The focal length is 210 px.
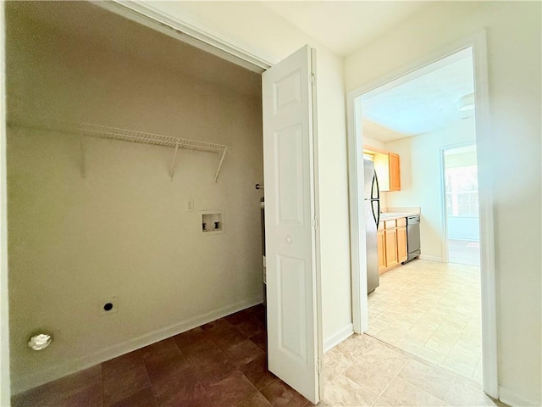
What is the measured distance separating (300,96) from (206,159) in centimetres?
132

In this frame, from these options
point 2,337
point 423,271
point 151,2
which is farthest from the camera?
point 423,271

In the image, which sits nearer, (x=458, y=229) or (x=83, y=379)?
(x=83, y=379)

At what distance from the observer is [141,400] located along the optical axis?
4.27ft

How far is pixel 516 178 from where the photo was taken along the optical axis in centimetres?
119

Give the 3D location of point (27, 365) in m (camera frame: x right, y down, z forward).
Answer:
(-1.63, 1.08, 1.40)

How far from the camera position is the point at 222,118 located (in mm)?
2373

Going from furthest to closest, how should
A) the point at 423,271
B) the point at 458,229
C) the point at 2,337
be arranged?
the point at 458,229 → the point at 423,271 → the point at 2,337

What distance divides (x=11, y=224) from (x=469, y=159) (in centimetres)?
865

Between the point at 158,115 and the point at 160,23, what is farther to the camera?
the point at 158,115

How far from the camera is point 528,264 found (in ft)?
3.78

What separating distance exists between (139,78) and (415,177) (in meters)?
4.95

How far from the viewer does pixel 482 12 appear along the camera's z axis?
128 centimetres

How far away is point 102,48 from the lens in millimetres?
1685

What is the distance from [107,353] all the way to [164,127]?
1.96 m

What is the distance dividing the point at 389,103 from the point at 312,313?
305 centimetres

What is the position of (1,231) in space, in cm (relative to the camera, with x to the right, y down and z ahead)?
(-76, 8, 59)

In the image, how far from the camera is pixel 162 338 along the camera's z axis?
1898mm

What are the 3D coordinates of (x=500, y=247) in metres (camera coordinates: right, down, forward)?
(1.35, 0.26, 1.23)

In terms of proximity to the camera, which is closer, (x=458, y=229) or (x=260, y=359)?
(x=260, y=359)

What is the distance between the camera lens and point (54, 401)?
4.29 feet

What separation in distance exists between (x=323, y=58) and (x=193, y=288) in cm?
246

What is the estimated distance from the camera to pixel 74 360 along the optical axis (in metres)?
1.54
